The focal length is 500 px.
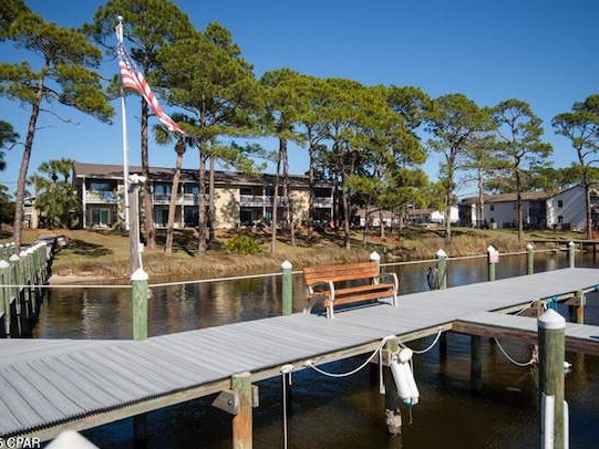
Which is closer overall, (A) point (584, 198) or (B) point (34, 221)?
(B) point (34, 221)

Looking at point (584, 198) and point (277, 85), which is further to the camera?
point (584, 198)

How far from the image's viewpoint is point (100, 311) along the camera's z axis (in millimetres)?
18858

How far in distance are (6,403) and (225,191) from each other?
46.0 m

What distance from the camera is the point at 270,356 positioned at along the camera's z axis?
23.0ft

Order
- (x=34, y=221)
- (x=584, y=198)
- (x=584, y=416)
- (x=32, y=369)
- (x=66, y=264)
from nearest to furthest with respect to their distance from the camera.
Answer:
1. (x=32, y=369)
2. (x=584, y=416)
3. (x=66, y=264)
4. (x=34, y=221)
5. (x=584, y=198)

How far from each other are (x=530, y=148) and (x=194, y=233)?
3232 cm

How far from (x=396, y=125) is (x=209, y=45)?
14.6 meters

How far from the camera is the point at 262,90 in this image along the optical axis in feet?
107

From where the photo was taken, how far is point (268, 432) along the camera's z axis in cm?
835

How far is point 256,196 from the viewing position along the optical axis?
52096mm

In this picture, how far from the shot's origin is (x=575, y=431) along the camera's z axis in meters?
8.01

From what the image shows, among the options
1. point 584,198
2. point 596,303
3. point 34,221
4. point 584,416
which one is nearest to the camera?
point 584,416

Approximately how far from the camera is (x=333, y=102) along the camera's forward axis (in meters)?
36.6

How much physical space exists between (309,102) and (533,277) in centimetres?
2484

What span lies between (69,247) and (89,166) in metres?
15.9

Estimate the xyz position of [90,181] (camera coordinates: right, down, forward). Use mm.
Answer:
(-18521, -3778, 44833)

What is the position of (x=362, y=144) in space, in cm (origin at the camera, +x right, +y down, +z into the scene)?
(448, -570, 3528)

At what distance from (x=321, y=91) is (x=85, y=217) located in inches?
912

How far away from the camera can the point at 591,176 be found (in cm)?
4653

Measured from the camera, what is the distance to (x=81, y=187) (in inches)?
1761

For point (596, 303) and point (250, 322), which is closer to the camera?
point (250, 322)

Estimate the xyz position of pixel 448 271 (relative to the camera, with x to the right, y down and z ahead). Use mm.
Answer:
(9121, 2868, 30127)
